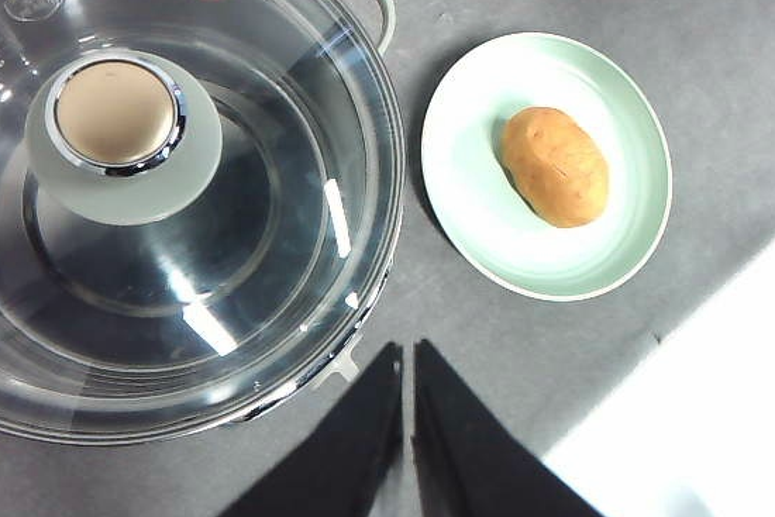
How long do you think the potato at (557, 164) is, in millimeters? 93 mm
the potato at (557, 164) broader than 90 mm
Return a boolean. false
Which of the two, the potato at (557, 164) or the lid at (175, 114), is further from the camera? the potato
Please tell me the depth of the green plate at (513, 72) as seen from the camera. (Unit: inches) 19.7 in
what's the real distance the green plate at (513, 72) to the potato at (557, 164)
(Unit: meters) 0.096 m
